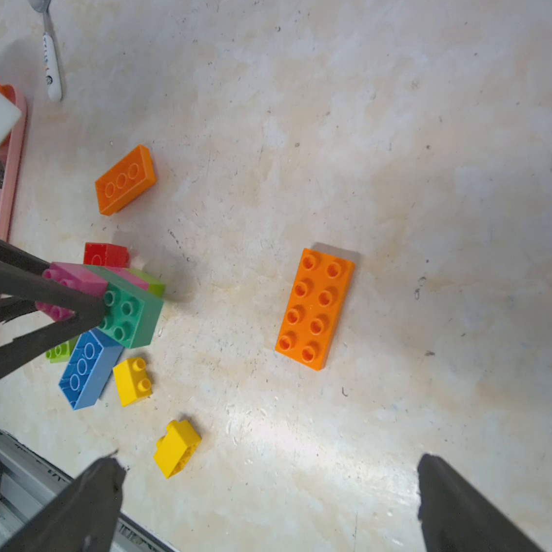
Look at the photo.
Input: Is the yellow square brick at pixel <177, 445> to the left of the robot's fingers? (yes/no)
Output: Yes.
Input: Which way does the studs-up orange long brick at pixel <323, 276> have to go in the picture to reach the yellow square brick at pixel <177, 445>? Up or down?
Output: Down.
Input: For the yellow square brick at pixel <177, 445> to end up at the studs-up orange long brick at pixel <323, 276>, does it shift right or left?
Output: Right.
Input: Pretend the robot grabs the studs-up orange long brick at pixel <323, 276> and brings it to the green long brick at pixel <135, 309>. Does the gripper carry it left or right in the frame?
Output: Left.
